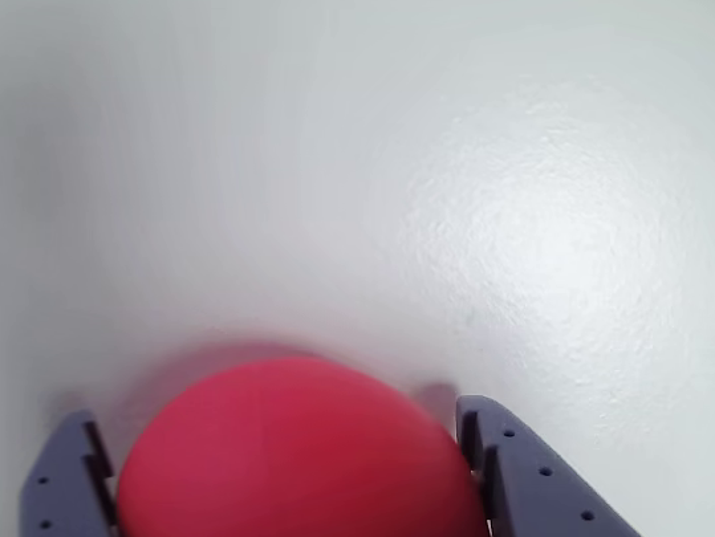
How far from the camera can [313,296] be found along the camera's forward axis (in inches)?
5.27

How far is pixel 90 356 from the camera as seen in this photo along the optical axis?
0.136 metres

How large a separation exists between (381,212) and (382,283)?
0.042 ft

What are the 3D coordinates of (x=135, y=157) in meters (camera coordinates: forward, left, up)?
(0.134, 0.043, 0.022)

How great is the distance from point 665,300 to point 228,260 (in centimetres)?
8.4

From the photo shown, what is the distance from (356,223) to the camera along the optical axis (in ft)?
0.437

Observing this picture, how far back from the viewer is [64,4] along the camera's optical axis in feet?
0.427

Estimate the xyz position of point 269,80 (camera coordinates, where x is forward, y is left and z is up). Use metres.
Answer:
(0.133, 0.017, 0.036)

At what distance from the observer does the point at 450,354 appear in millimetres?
133

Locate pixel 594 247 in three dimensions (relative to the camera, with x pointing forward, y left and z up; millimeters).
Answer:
(131, -44, 4)

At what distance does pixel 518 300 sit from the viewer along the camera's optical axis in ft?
0.433

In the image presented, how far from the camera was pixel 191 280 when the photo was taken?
0.135 meters

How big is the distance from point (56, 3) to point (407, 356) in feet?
0.338

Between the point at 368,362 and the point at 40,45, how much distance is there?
0.311ft

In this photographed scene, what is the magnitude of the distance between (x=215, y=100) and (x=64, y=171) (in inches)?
1.36

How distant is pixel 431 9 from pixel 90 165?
7.3 centimetres

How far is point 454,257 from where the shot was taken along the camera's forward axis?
5.22 inches

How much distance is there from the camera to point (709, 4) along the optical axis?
0.419 feet
